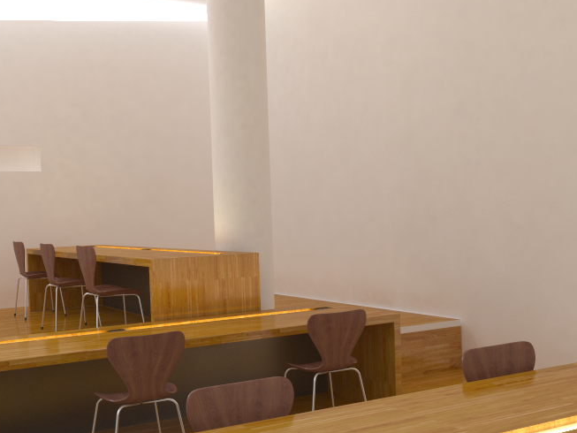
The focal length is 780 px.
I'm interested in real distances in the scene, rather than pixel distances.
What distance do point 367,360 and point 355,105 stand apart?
2.89 m

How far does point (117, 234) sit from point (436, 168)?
3761 mm

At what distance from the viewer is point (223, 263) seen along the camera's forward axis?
502 centimetres

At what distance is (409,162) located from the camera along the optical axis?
258 inches

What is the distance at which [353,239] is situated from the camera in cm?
724

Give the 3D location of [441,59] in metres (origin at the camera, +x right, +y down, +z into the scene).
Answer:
(1.19, -1.22, 6.21)

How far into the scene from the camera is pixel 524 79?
18.1 feet

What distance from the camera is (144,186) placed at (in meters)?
8.61

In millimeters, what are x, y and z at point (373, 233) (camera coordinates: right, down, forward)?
(750, 155, 6981)

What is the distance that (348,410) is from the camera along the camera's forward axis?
248 cm

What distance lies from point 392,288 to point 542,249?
1.64 m

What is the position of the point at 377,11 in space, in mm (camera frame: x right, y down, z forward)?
(765, -1758, 6850)

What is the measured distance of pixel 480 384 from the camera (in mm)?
2795

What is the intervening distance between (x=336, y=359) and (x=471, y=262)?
2108 mm

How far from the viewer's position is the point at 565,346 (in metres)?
5.28

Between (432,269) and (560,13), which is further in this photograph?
(432,269)

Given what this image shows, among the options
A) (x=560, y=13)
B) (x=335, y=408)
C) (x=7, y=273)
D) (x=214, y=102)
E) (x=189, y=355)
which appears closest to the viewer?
(x=335, y=408)

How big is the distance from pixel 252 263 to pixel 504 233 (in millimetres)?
1888

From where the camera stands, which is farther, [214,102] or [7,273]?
[7,273]

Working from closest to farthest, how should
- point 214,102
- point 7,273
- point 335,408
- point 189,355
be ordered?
point 335,408
point 189,355
point 214,102
point 7,273

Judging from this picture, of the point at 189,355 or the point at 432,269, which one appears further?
the point at 432,269

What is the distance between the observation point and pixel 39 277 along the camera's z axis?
22.7 feet

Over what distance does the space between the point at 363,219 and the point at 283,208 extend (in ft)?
4.52
